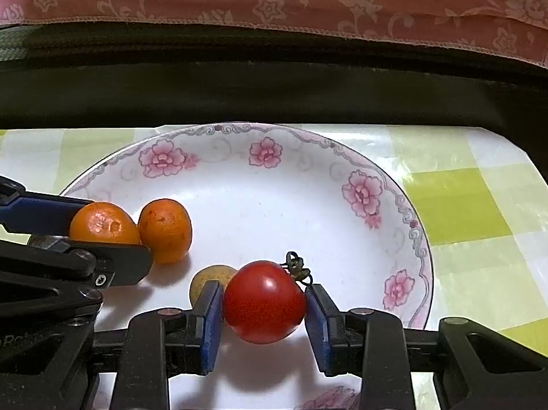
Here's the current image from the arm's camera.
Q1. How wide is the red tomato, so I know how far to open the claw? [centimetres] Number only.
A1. 2.6

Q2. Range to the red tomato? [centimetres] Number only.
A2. 12.9

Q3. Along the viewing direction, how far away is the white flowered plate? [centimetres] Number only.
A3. 23.5

